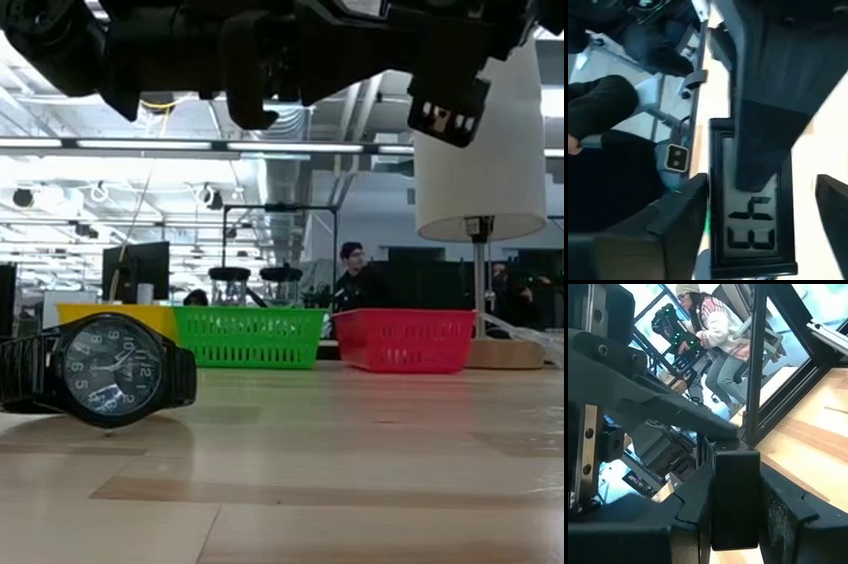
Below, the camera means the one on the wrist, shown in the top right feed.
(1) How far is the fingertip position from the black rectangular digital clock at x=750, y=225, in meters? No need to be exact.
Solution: 0.02 meters.
